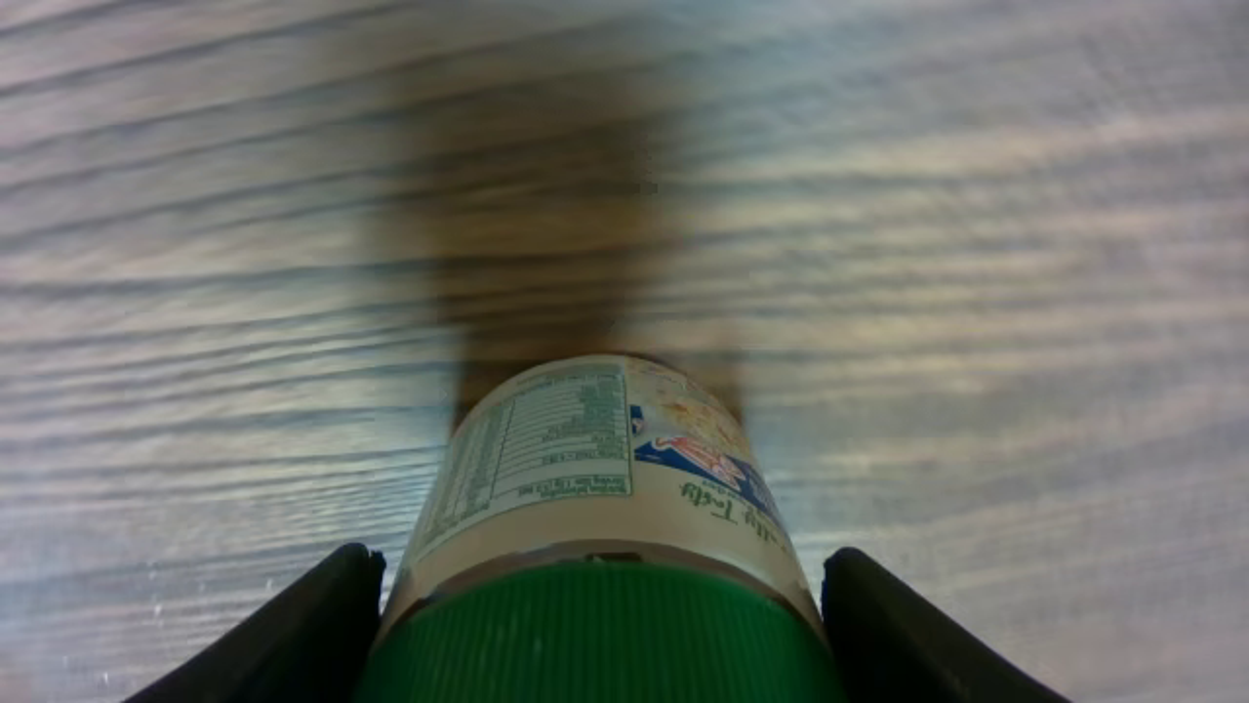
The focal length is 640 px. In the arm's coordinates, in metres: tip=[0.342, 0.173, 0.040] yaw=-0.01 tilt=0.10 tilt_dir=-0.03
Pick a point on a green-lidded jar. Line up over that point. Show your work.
Green-lidded jar: pixel (600, 584)
Spot straight below the gripper: (598, 423)
Error right in the picture ≈ -0.003 m
Error up in the picture ≈ 0.017 m, after correcting for the viewing angle (in raw pixels, the point is below the landing spot)
Picture right, in the arm's axes = (cos(yaw), sin(yaw)) = (cos(-0.01), sin(-0.01)) = (1.000, -0.010)
Picture up, in the arm's axes = (-sin(yaw), cos(yaw)) = (0.010, 1.000)
Move = error right × picture right + error up × picture up = -0.003 × (1.000, -0.010) + 0.017 × (0.010, 1.000) = (-0.003, 0.017) m
New position = tip + move = (0.342, 0.173) + (-0.003, 0.017) = (0.339, 0.190) m
Length of the move = √((-0.003)² + 0.017²) = 0.017 m
Already lined up (within 0.02 m)? 0.017 < 0.02, so yes
